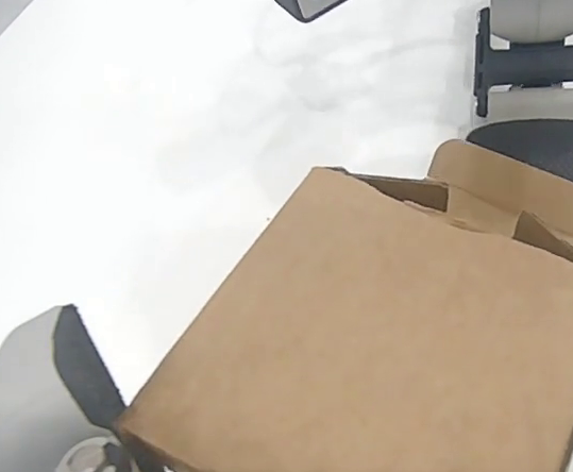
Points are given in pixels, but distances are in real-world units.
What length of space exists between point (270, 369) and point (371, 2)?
30.8cm

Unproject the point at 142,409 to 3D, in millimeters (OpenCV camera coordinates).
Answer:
(-28, 34, 101)

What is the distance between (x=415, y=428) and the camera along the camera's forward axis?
9.1cm

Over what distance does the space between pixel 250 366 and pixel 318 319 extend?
0.057 ft

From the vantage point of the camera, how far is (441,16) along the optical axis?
0.331m

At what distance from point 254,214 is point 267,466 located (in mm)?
162

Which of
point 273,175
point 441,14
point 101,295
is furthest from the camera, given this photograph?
point 441,14

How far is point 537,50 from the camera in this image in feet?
0.670

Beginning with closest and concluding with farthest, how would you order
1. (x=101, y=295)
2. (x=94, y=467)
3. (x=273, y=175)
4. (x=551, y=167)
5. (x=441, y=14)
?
1. (x=94, y=467)
2. (x=551, y=167)
3. (x=101, y=295)
4. (x=273, y=175)
5. (x=441, y=14)

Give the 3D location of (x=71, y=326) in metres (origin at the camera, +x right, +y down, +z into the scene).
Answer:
(-0.045, 0.019, 0.114)

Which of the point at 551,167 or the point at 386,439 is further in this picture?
the point at 551,167

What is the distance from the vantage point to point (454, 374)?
0.096 metres

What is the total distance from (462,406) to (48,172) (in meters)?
0.248

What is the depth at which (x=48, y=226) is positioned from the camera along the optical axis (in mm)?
255

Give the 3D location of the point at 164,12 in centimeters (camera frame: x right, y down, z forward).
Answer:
(-7.6, -14.1, 36.6)

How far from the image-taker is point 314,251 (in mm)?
121

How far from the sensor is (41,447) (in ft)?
0.291

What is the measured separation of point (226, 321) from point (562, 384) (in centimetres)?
7.2

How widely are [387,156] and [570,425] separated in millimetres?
183

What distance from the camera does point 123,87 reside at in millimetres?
318

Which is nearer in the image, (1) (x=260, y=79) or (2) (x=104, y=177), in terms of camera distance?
(2) (x=104, y=177)

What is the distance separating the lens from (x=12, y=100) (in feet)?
1.059

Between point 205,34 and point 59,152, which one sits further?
point 205,34
